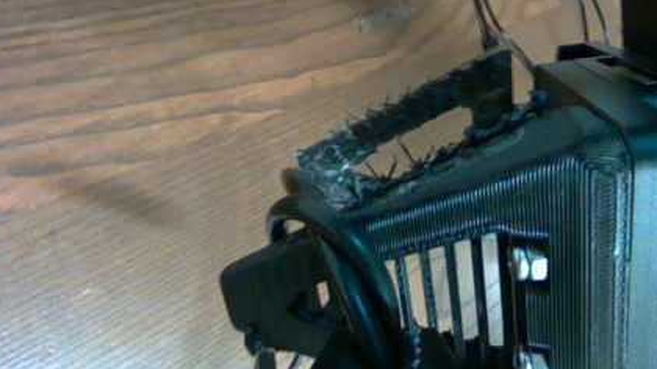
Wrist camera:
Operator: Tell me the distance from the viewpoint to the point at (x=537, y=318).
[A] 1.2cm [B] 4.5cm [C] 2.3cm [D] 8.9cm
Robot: [D] 8.9cm
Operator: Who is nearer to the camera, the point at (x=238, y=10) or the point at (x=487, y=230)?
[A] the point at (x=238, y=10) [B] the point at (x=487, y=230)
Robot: [B] the point at (x=487, y=230)
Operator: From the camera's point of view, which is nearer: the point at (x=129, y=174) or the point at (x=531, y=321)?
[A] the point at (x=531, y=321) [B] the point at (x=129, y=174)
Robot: [A] the point at (x=531, y=321)
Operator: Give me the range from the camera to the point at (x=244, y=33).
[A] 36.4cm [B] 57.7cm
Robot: [A] 36.4cm
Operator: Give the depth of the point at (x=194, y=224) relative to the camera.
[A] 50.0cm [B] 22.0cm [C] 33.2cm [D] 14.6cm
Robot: [C] 33.2cm
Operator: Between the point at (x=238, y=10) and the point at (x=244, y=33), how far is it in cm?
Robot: 1.7cm
